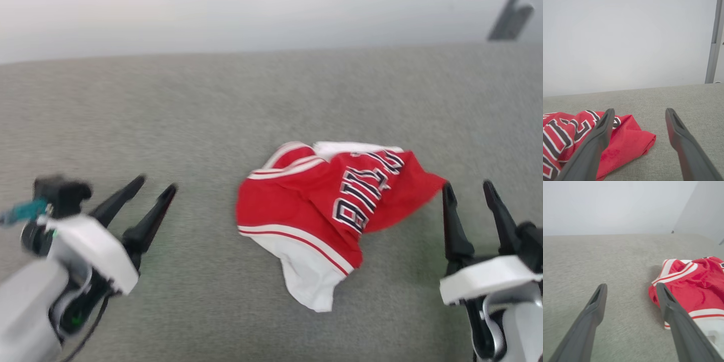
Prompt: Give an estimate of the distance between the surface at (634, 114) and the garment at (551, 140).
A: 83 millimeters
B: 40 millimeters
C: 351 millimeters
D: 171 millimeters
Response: D

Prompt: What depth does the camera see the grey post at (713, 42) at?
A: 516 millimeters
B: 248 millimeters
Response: A

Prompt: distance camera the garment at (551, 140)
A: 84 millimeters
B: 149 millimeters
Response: B

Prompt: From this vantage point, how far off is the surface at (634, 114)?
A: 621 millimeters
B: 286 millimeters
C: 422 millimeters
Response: B

